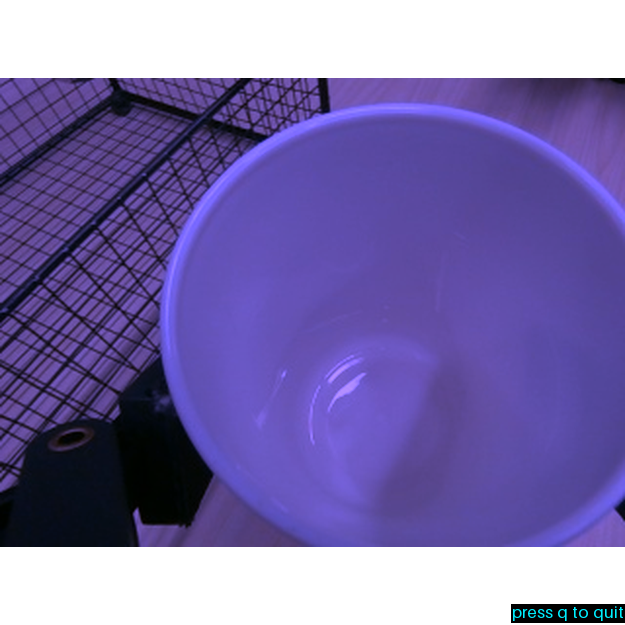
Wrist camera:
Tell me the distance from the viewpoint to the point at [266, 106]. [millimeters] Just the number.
356
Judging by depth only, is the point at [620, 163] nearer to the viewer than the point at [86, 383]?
Nope
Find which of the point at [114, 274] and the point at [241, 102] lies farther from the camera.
point at [241, 102]
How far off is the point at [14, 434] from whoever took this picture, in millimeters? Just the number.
216
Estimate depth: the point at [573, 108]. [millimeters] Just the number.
327
